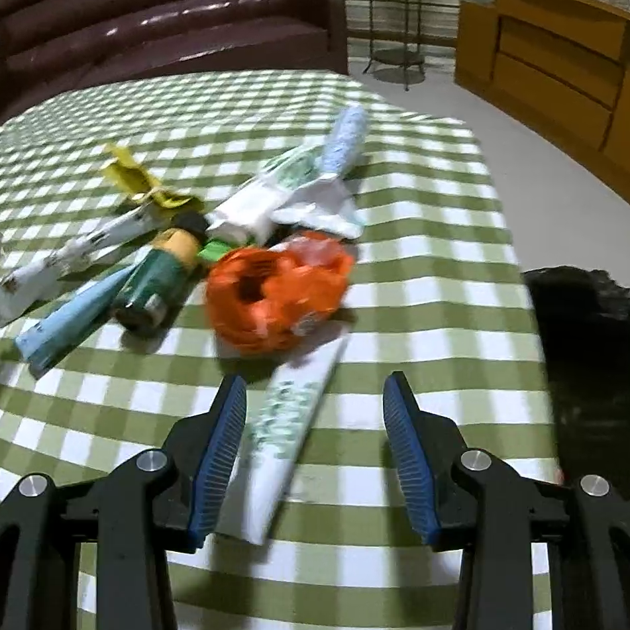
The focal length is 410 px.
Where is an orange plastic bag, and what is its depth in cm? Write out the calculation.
Pixel: (276, 293)
Opposite edges: (207, 316), (348, 277)
Span in pixels = sqrt((348 - 207)^2 + (316 - 277)^2) = 146 px
Actual span: about 5.4 cm
Depth = focal length * actual span / span in pixels = 410 * 5.4 / 146 = 15.2 cm
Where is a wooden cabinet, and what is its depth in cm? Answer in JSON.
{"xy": [594, 81], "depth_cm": 110.1}
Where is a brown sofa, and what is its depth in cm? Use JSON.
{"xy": [163, 8], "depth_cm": 169.2}
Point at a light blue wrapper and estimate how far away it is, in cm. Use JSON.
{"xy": [71, 319], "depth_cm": 16.3}
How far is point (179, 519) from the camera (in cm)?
6.0
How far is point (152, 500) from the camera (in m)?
0.064
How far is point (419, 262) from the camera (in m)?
0.183
